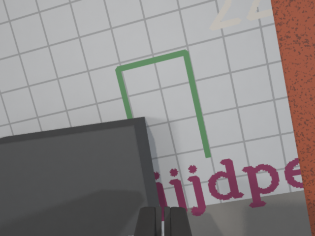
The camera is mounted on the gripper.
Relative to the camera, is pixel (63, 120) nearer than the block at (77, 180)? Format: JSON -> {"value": false}
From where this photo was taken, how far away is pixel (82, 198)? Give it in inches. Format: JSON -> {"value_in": 5.2}
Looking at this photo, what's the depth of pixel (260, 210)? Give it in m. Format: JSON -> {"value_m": 0.149}
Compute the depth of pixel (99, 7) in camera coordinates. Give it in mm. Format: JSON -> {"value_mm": 144}
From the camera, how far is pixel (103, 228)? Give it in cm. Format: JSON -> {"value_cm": 13.4}
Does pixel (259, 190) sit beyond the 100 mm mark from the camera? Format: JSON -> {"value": true}
